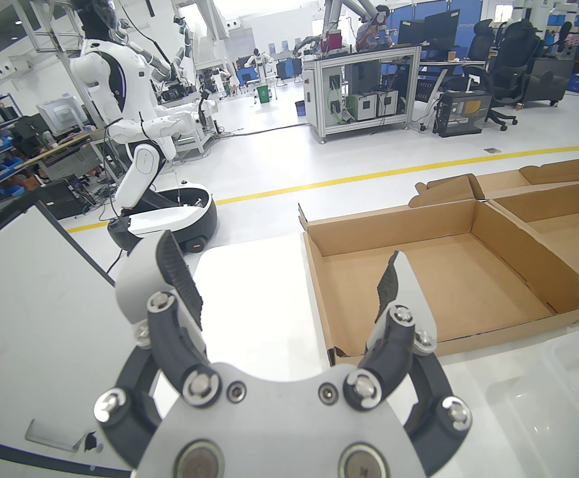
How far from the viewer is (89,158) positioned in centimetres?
334.6

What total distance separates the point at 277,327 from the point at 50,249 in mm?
455

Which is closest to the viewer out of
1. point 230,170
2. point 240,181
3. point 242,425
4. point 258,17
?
point 242,425

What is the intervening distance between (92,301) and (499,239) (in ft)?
2.646

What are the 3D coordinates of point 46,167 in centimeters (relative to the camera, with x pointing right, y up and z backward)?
(-322.8, 102.2, -271.0)

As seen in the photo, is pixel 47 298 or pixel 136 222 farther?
pixel 136 222

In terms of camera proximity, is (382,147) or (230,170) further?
(230,170)

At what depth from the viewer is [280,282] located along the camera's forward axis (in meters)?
0.392

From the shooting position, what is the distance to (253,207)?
203.5 cm

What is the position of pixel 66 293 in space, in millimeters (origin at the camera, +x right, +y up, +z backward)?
(-433, -102, -407)

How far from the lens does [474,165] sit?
1929 millimetres

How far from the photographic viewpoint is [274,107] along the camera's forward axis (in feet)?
16.506

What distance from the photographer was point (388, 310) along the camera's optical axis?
0.081m

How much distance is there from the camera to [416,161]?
2162 mm

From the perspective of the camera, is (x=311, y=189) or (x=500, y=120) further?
(x=500, y=120)

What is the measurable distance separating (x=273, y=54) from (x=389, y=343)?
7.193 m

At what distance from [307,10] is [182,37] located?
290.1 centimetres

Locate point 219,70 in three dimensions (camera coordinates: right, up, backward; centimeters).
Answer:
(-173.7, 469.9, -573.4)

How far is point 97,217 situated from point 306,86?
10.303 feet

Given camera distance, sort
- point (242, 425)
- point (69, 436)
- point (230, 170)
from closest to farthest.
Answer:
1. point (242, 425)
2. point (69, 436)
3. point (230, 170)

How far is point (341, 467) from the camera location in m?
0.046

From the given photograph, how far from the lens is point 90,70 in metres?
0.878

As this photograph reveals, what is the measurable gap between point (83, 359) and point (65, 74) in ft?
18.482
